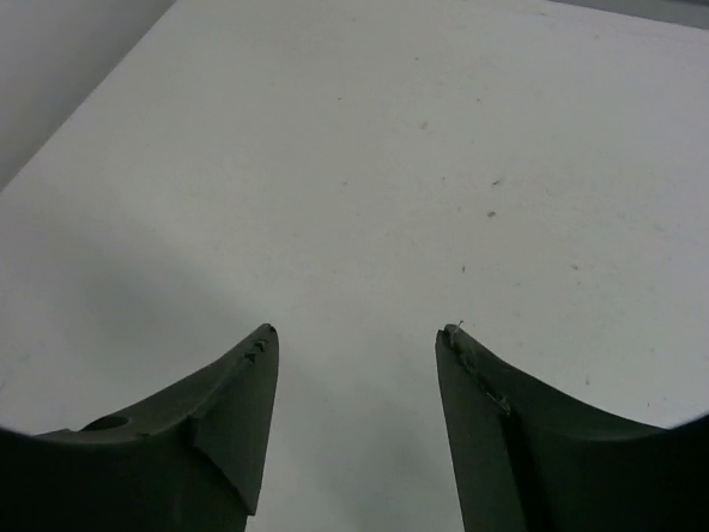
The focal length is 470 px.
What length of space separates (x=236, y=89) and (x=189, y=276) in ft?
0.729

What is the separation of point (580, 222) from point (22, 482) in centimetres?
33.1

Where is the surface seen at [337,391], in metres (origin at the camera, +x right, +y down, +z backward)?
(-0.012, 0.086, -0.326)

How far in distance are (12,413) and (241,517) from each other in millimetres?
441

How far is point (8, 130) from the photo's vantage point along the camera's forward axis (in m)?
0.668

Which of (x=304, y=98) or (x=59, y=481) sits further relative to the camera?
(x=304, y=98)

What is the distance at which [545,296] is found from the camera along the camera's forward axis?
11.89 inches

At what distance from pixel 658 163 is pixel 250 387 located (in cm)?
31.9

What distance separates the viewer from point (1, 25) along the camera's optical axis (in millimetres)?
614

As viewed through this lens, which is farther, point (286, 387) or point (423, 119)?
point (423, 119)

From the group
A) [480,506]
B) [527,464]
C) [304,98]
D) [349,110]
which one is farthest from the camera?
[304,98]

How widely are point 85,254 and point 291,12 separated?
0.350 meters

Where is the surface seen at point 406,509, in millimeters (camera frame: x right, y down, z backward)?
(31, 145, -279)

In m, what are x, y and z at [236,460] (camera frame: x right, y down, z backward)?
(-0.025, 0.041, -0.099)

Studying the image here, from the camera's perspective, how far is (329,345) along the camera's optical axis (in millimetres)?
343

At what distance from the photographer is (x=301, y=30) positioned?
20.34 inches

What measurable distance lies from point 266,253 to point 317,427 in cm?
15.3

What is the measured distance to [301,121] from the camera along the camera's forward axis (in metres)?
0.453

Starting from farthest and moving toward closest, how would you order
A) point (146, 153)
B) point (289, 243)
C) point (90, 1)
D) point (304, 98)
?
point (90, 1) > point (146, 153) > point (304, 98) > point (289, 243)

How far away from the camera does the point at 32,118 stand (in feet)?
2.237

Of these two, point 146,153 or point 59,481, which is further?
point 146,153

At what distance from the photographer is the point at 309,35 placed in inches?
20.01

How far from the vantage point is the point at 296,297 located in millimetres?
371
